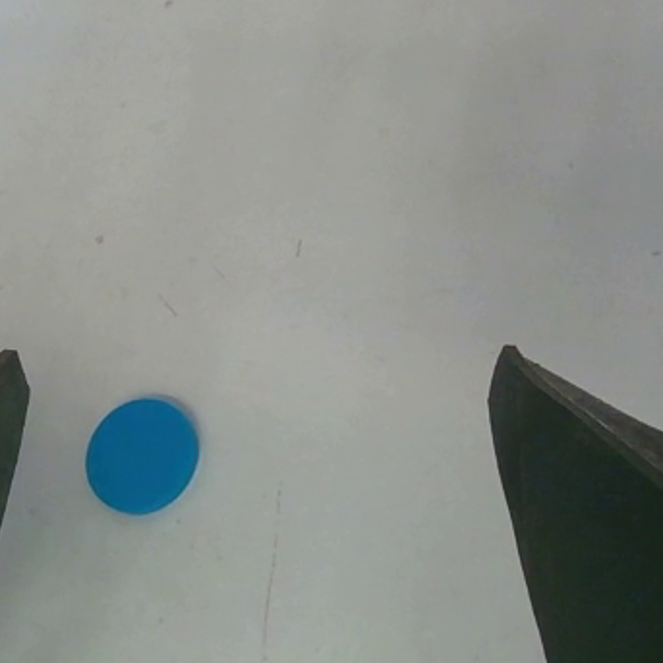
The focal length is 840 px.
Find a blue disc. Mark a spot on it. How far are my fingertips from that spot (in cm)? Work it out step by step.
Where the fingertips would meet: pixel (253, 375), depth ≈ 14.9 cm
Blue disc: pixel (144, 443), depth ≈ 36.1 cm
Ahead = object depth - fingertip depth = 36.1 - 14.9 = 21.2 cm
Right of the fingertips ≈ -4.9 cm
Down from the fingertips ≈ 5.4 cm
Straight-line distance = √(ahead² + right² + down²) = √(21.2² + (-4.9)² + 5.4²) = 22.4 cm
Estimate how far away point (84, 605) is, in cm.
33.6
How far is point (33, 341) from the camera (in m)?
0.40
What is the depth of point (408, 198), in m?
0.39
